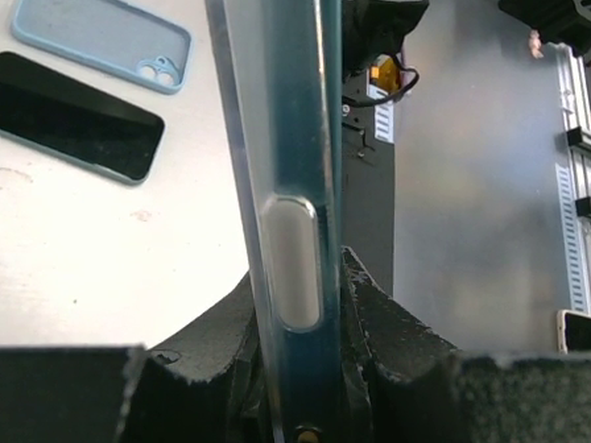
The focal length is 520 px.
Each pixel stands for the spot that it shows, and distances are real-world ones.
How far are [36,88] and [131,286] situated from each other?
0.182 metres

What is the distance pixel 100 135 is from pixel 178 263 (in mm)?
130

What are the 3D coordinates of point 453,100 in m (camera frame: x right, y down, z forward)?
(0.219, -0.167, 0.703)

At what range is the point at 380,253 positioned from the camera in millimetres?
573

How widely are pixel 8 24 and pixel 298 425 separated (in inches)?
18.44

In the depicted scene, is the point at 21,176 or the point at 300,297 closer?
the point at 300,297

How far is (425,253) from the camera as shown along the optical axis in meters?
0.607

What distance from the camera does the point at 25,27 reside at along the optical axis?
0.434 metres

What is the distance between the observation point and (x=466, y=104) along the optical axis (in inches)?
28.15

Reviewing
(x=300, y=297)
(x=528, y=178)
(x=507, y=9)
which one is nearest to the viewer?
(x=300, y=297)

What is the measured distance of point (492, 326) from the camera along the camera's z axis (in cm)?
63.1

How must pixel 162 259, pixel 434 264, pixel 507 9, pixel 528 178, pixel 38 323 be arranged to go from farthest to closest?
pixel 507 9, pixel 528 178, pixel 434 264, pixel 162 259, pixel 38 323

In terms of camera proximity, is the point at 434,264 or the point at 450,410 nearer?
the point at 450,410

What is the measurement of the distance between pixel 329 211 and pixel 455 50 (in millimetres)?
748

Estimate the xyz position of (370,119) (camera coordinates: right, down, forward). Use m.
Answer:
(0.089, -0.122, 0.609)

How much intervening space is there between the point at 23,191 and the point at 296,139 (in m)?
0.414

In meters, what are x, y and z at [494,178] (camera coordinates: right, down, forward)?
(0.275, -0.059, 0.704)

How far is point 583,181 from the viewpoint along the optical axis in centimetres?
81.4

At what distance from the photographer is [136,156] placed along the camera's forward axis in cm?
45.8

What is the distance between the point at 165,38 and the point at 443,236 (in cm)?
38.8

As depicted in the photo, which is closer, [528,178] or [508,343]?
[508,343]

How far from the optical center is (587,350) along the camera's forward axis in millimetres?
691

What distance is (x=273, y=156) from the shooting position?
0.062 metres
